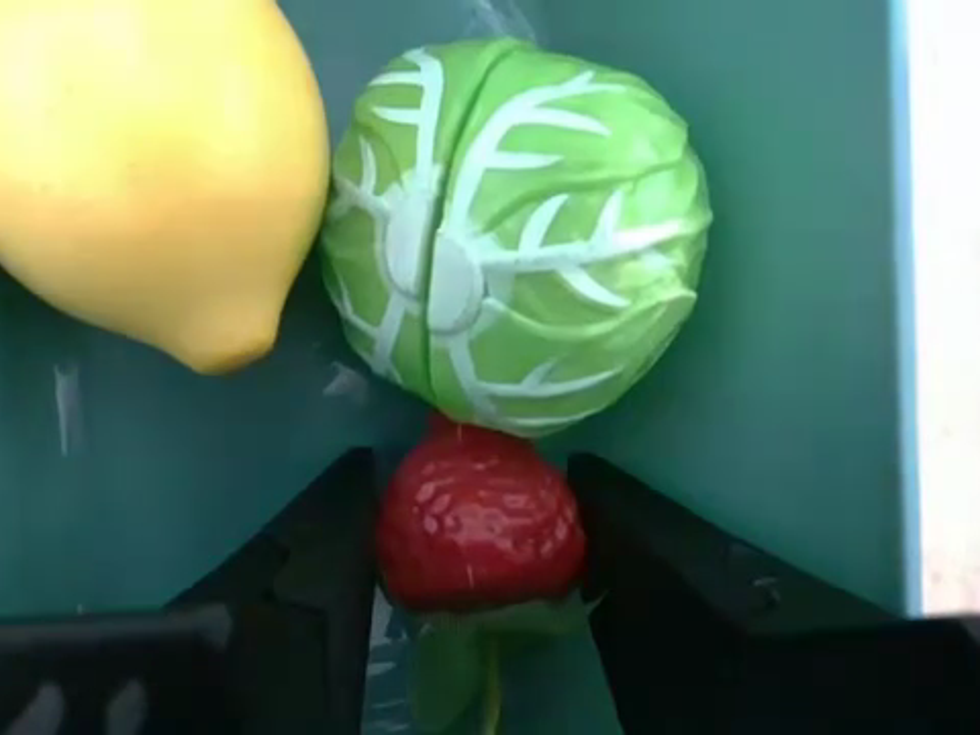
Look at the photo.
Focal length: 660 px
If the image were rotated 180 degrees in its own plane, which side of the yellow lemon at (123,113) would the red strawberry at (476,531) be on, right or left?
[1] right
[2] left
Answer: [2] left
If motion from the light-green round fruit at (517,215)'s position to the yellow lemon at (123,113)'s position continued one more equal step, would it end up to the right or left of the yellow lemon at (123,113)?
[1] right
[2] left
Answer: [2] left
